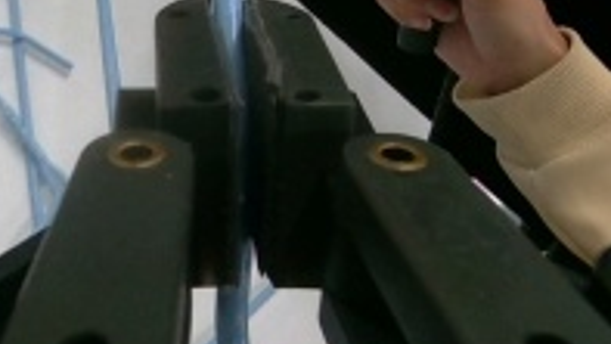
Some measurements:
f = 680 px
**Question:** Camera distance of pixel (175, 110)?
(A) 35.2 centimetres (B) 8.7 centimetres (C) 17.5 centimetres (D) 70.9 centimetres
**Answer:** B

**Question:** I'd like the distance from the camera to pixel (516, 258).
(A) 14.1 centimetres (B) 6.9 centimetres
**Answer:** B

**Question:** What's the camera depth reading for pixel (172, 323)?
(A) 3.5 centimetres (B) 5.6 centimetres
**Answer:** B

